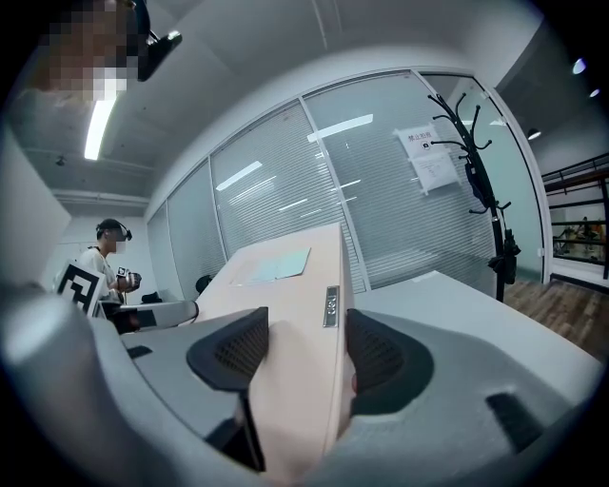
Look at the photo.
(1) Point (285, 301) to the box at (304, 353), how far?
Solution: 4.8 cm
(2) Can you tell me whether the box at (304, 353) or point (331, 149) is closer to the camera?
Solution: The box at (304, 353)
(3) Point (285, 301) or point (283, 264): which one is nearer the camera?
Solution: Point (285, 301)
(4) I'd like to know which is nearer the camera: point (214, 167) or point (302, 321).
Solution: Point (302, 321)
